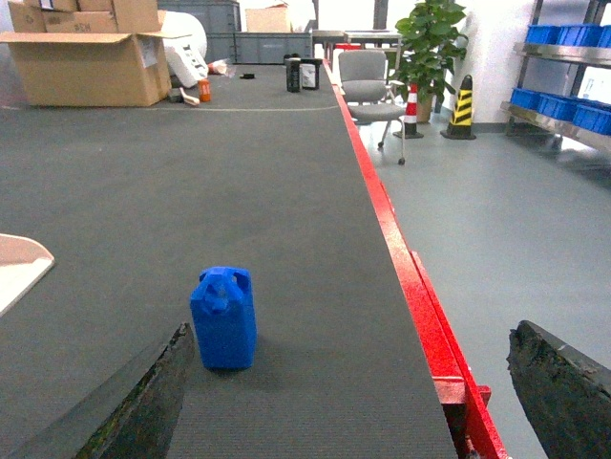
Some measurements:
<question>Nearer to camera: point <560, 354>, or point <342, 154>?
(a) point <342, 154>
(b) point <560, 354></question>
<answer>b</answer>
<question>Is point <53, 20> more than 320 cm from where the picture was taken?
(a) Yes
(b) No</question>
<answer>b</answer>
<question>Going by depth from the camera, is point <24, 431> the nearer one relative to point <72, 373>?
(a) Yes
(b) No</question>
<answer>a</answer>
